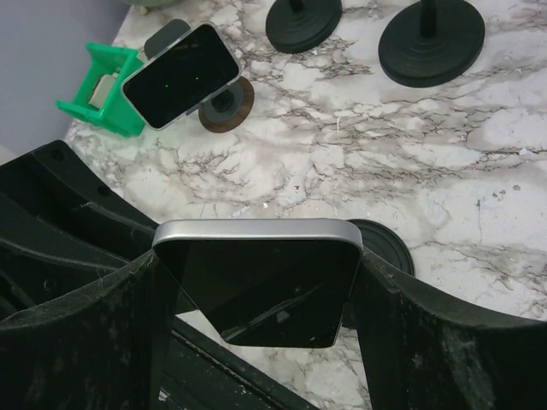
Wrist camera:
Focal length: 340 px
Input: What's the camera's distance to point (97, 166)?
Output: Around 0.588 metres.
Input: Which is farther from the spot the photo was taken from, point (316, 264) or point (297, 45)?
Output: Point (297, 45) is more distant.
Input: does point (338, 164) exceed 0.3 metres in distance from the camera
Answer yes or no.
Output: yes
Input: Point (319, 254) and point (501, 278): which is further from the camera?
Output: It would be point (501, 278).
